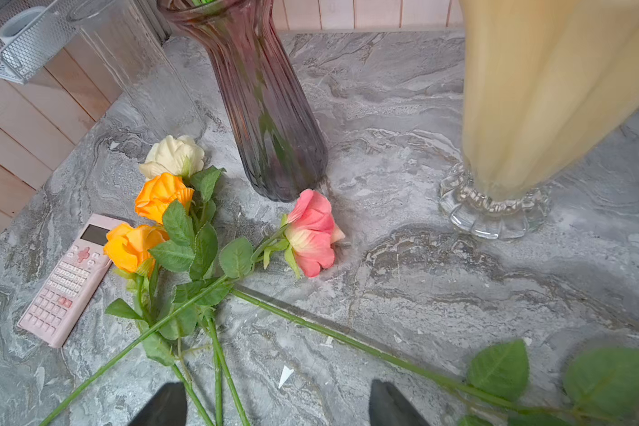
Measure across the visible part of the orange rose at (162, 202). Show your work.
Real span ~ 5.6 cm
Opposite edges: (154, 220), (174, 176)
Apparent span = sqrt((174 - 154)**2 + (220 - 176)**2) = 48 px
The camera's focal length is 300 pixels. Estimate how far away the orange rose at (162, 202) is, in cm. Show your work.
Depth = focal length * real span / apparent span = 300 * 5.6 / 48 = 35.0 cm
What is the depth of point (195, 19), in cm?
21.0
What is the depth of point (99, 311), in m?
0.380
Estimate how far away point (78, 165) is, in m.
0.562
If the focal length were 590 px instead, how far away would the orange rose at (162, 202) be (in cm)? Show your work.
Depth = focal length * real span / apparent span = 590 * 5.6 / 48 = 68.8 cm
